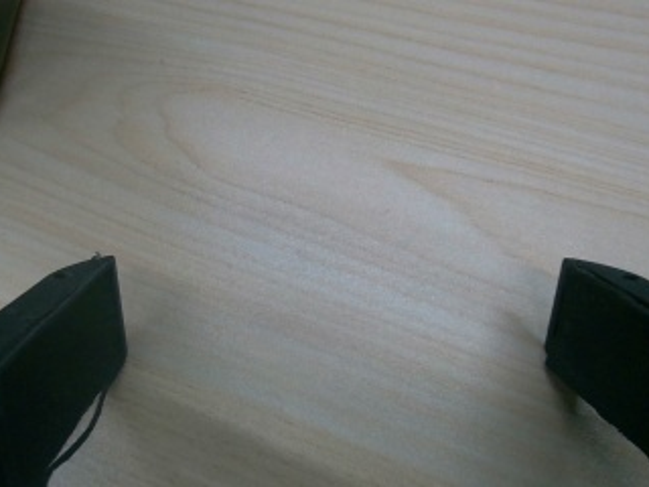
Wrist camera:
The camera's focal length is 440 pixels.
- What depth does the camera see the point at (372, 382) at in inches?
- 3.8 inches
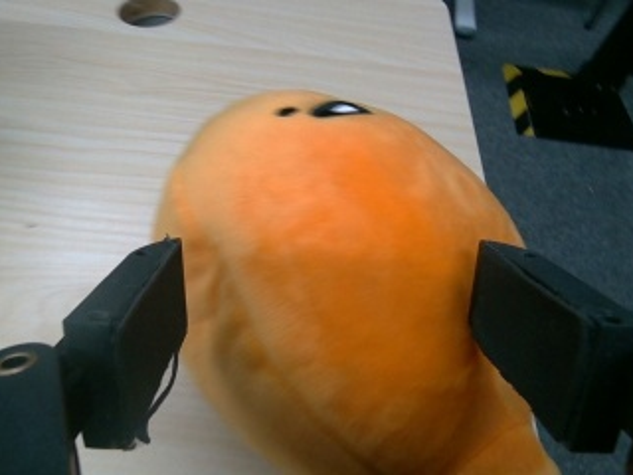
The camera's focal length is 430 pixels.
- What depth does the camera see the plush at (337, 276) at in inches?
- 3.9 inches
